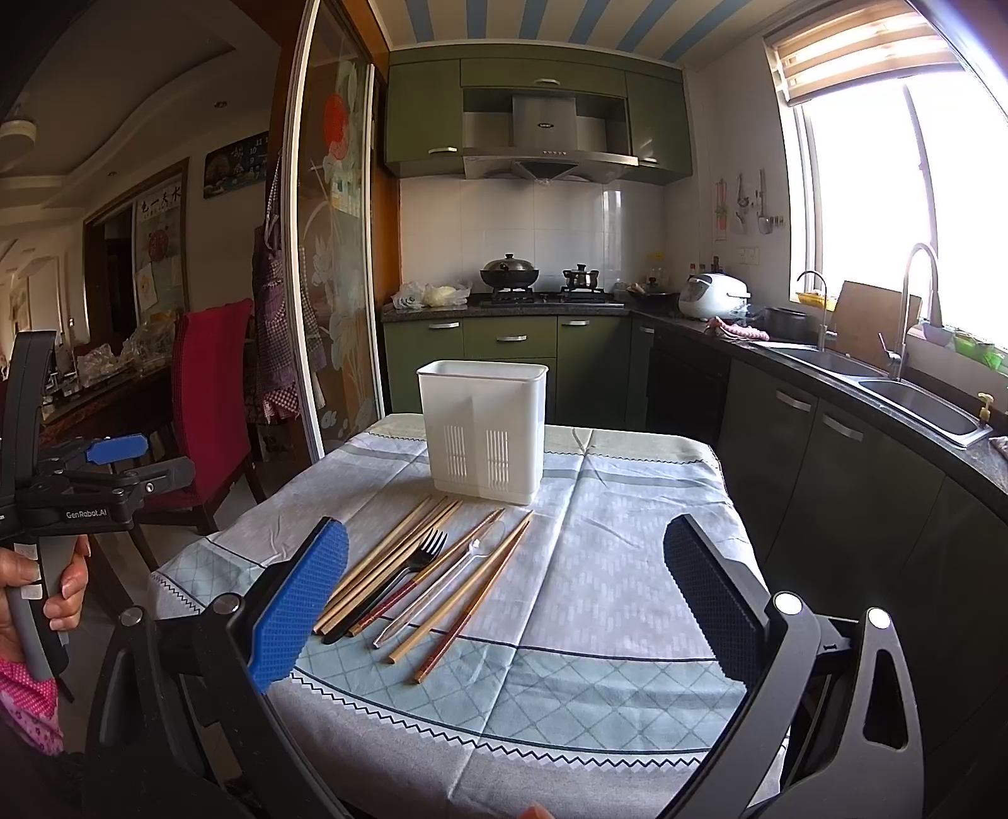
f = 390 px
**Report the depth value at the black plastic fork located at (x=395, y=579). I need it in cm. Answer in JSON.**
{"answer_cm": 33.5}

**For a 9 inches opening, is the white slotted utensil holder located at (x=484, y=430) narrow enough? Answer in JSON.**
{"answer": true}

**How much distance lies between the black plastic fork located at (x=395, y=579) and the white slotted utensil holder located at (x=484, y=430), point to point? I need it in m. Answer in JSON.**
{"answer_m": 0.186}

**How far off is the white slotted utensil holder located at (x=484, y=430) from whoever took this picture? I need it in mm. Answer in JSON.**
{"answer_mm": 429}

